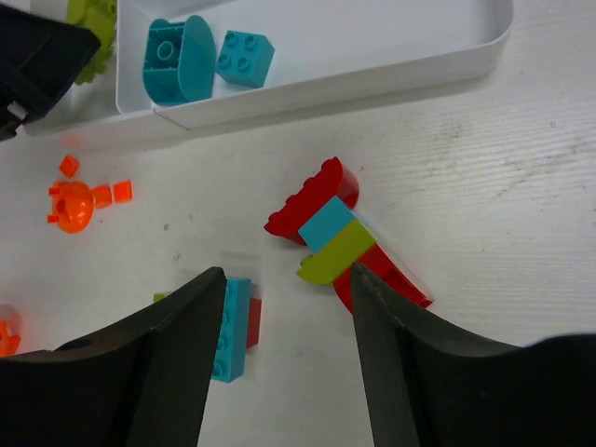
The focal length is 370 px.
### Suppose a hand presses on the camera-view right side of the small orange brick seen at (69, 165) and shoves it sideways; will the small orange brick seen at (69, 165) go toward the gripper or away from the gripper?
Away from the gripper.

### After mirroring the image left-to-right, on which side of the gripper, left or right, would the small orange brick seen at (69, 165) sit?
Right.

